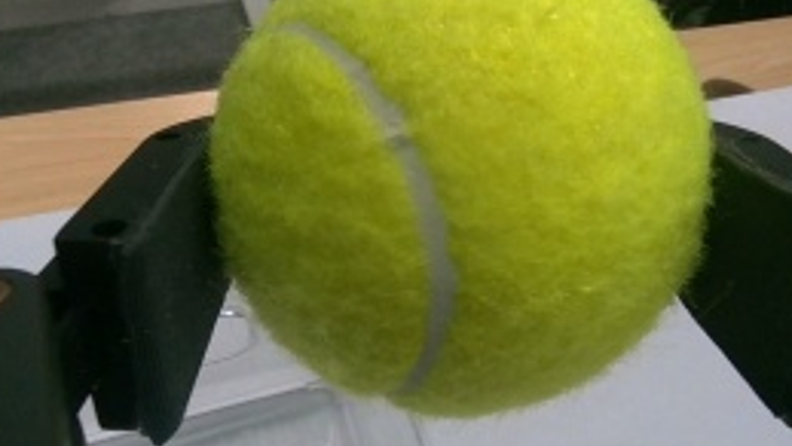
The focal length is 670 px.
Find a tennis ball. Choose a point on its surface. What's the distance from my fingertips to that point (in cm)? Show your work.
Where the fingertips would meet: pixel (435, 191), depth ≈ 10.8 cm
Tennis ball: pixel (463, 135), depth ≈ 7.5 cm
Ahead = object depth − fingertip depth = 7.5 − 10.8 = -3.3 cm
Right of the fingertips ≈ 0.2 cm
Down from the fingertips ≈ -0.5 cm
Total distance = √(ahead² + right² + down²) = √((-3.3)² + 0.2² + (-0.5)²) = 3.3 cm
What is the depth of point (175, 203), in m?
0.085
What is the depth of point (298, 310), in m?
0.089
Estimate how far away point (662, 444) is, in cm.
27.4
